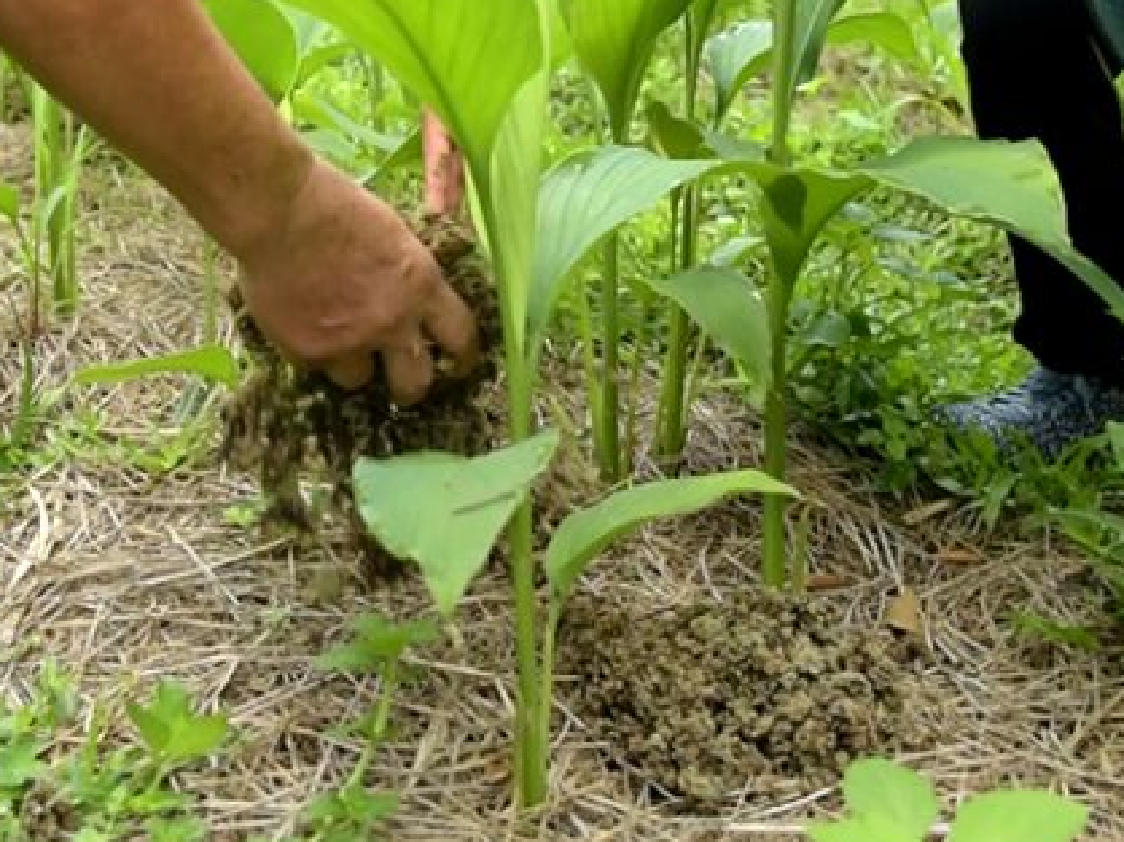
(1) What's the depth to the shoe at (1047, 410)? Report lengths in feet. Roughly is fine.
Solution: about 8ft
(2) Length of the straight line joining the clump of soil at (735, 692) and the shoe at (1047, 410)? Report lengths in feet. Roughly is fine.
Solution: about 2ft
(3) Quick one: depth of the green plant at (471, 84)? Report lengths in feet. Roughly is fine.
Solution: about 6ft
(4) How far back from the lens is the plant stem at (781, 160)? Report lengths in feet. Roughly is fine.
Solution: about 6ft
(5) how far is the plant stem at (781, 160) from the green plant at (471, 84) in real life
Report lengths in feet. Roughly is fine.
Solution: about 1ft
